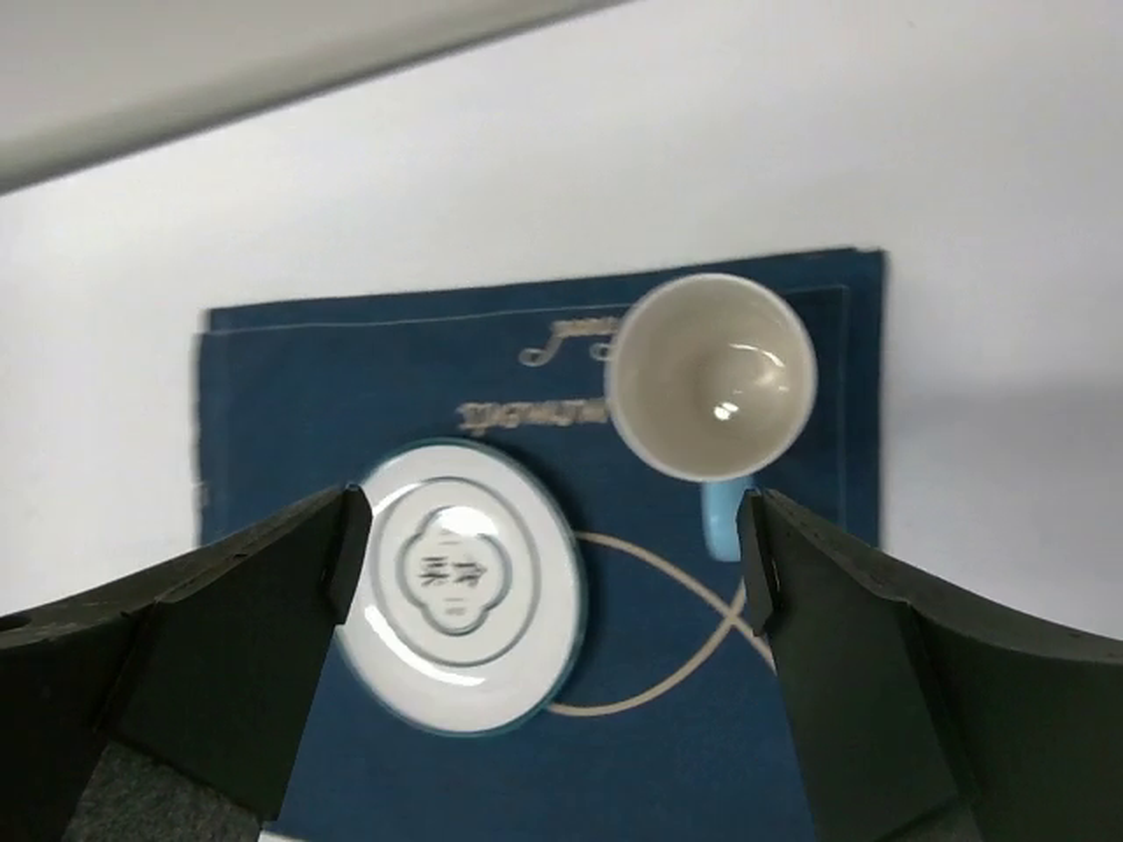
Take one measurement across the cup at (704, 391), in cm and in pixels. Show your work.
Physical size ≈ 8.3 cm
Edges: (662, 471), (761, 285)
Apparent size = √((761 − 662)² + (471 − 285)²) = 211 px
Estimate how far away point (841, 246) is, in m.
0.352
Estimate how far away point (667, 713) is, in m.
0.379
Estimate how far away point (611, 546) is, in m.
0.393
